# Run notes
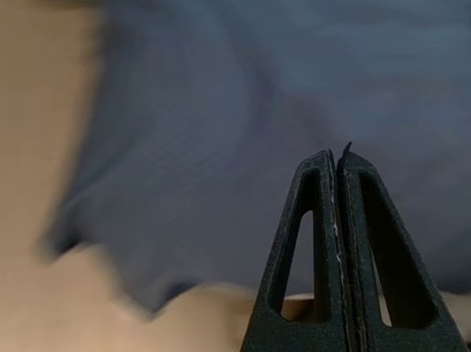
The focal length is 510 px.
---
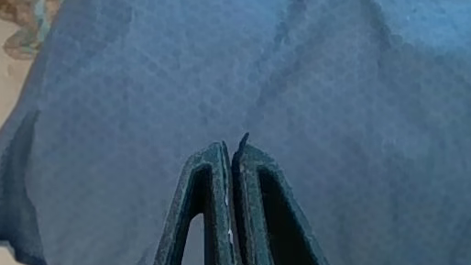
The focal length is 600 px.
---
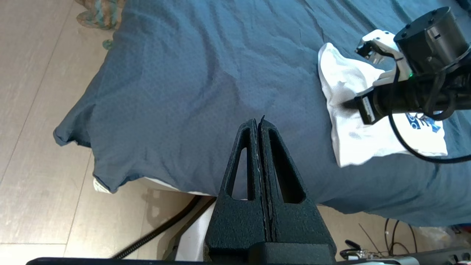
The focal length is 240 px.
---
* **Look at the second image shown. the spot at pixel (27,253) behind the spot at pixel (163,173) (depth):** 0.15 m
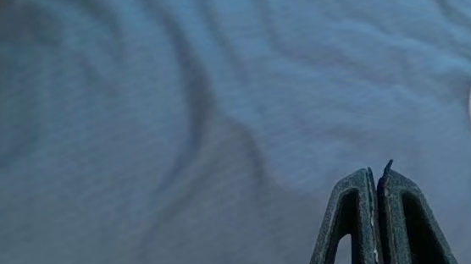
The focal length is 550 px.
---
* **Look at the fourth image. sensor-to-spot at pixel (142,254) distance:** 0.37 m
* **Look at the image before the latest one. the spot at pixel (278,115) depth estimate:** 0.40 m
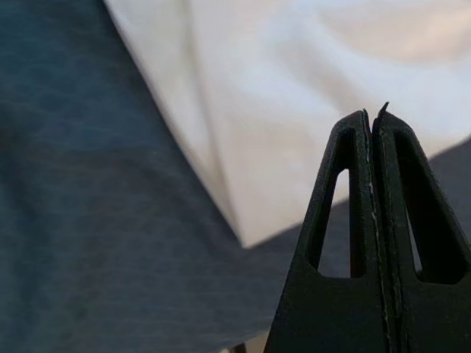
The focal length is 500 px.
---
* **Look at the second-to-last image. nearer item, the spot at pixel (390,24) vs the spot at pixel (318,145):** the spot at pixel (318,145)
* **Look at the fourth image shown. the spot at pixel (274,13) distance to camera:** 0.46 m
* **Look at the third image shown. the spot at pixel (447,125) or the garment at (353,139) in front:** the garment at (353,139)
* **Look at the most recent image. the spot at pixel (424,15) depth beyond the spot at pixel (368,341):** 0.10 m
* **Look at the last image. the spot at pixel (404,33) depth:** 0.17 m
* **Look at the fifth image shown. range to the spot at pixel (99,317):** 0.19 m
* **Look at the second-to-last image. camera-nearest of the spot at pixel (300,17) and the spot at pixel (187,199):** the spot at pixel (187,199)
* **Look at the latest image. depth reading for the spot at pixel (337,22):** 0.17 m
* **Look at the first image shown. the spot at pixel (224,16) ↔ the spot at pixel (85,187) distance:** 0.18 m
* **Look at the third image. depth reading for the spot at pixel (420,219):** 0.68 m
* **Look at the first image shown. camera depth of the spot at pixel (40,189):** 1.02 m
